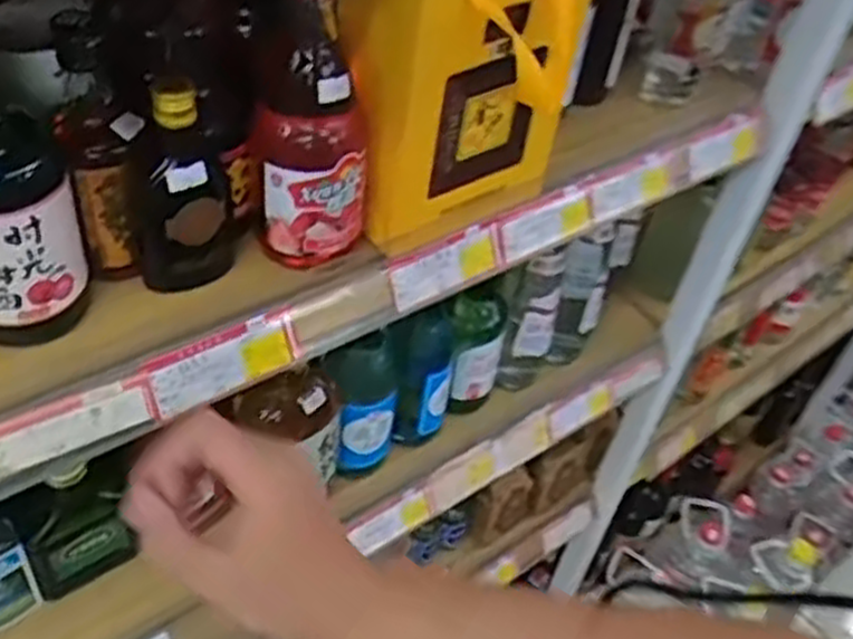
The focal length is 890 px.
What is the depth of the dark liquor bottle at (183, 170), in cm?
50.2
